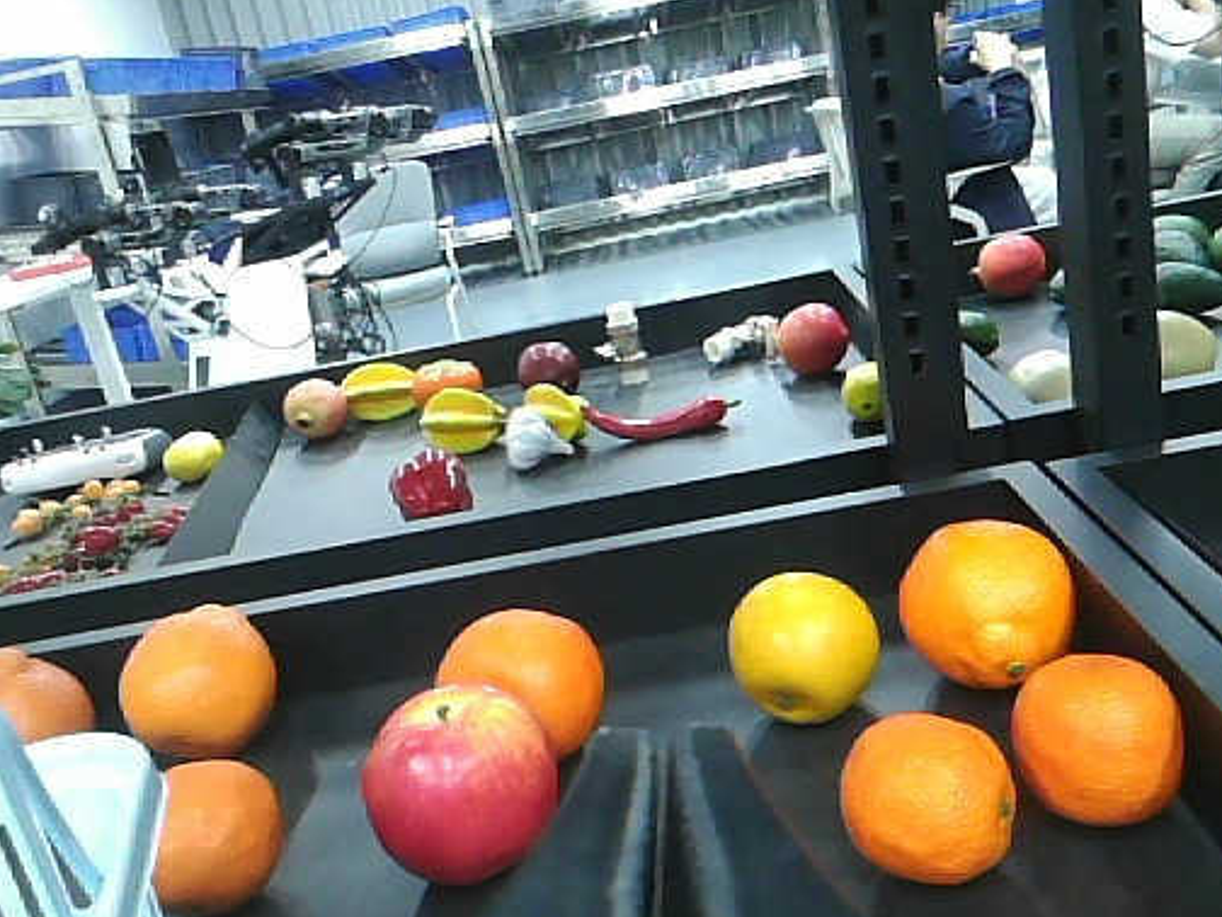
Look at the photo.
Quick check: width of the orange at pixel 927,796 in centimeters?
7.5 cm
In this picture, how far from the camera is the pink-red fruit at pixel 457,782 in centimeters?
57.5 cm
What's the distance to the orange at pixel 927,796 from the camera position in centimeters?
51.2 cm
